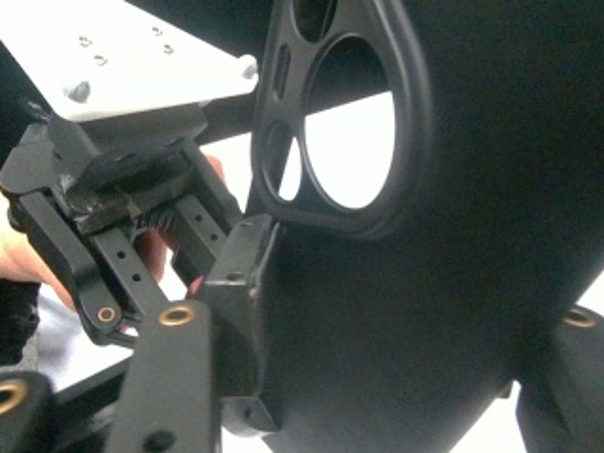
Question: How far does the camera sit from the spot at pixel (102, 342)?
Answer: 14.0 cm

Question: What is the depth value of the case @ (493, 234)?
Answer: 5.8 cm

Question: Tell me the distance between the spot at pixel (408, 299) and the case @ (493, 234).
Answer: 1.9 cm

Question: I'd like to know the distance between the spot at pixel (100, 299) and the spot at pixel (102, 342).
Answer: 1.5 cm

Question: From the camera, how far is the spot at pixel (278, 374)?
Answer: 12.2 cm

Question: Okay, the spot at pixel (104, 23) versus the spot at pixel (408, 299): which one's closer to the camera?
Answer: The spot at pixel (408, 299)

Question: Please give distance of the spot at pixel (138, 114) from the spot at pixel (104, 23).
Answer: 2.8 cm

